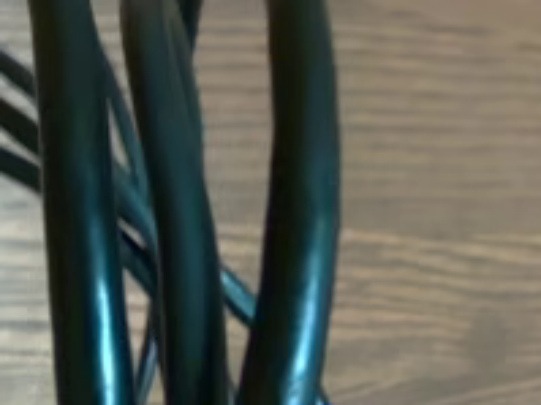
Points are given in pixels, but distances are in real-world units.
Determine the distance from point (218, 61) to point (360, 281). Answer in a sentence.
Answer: Going straight from point (218, 61) to point (360, 281) covers 124 mm.
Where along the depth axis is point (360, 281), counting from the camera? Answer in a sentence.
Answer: Relative to the camera, point (360, 281) sits at a depth of 430 mm.
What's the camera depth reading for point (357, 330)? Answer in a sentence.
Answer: The picture puts point (357, 330) at a depth of 423 mm.
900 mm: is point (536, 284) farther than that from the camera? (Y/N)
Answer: N
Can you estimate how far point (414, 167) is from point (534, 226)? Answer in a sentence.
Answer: The distance from point (534, 226) to point (414, 167) is 99 mm.
